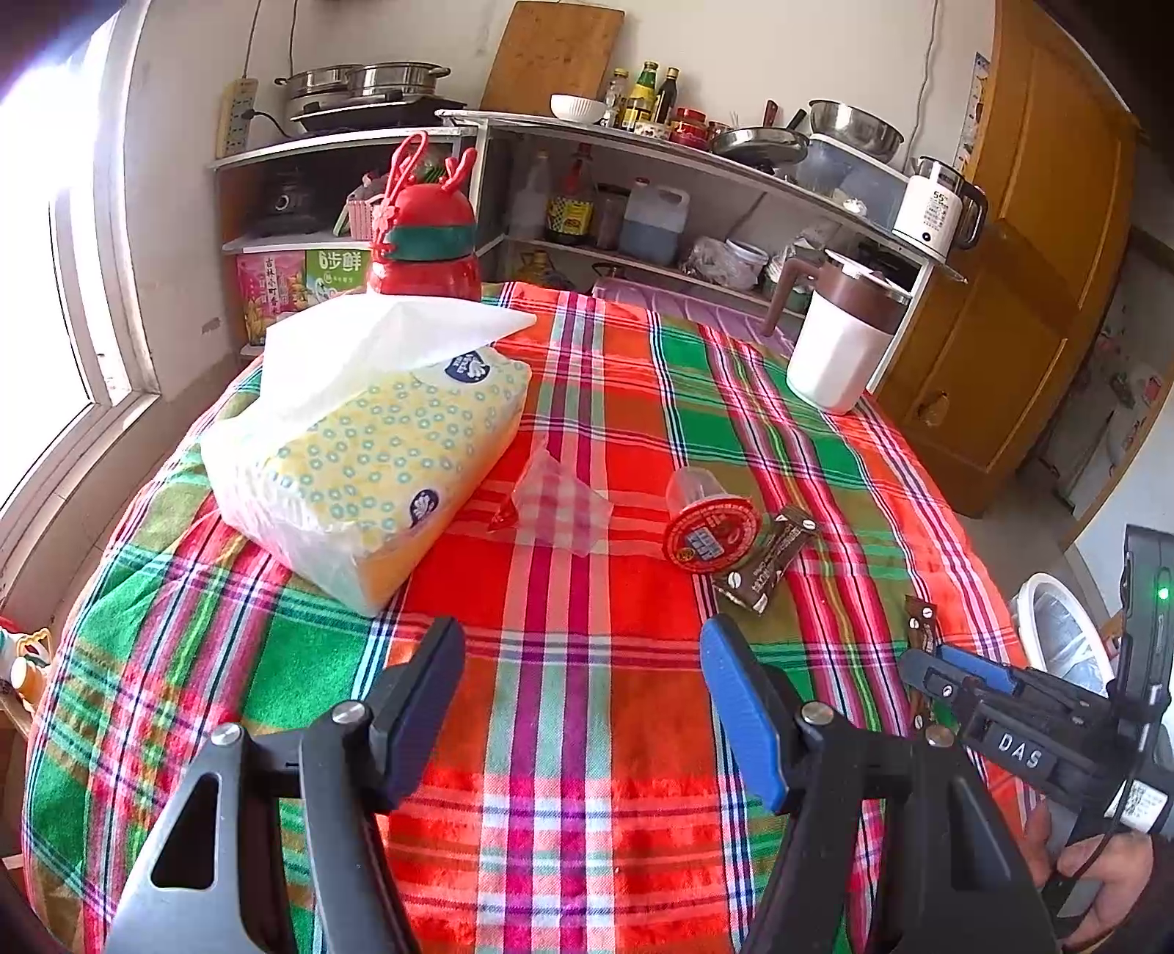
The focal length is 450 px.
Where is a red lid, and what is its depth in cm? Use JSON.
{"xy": [711, 534], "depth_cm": 19.2}
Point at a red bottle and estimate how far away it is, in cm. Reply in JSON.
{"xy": [425, 223], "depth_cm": 20.7}
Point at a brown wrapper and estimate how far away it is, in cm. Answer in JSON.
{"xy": [789, 531], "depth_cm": 22.5}
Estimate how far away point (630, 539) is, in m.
0.213
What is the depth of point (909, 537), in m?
0.258
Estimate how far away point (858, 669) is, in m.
0.181
